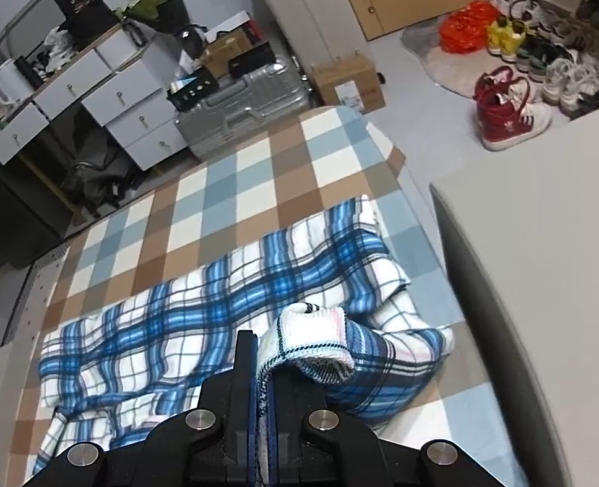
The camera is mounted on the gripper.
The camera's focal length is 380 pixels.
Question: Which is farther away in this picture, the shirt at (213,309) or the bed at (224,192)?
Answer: the bed

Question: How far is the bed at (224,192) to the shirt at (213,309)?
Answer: around 0.24 metres

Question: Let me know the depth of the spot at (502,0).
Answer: around 1.28 metres

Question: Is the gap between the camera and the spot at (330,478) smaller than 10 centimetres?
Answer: yes

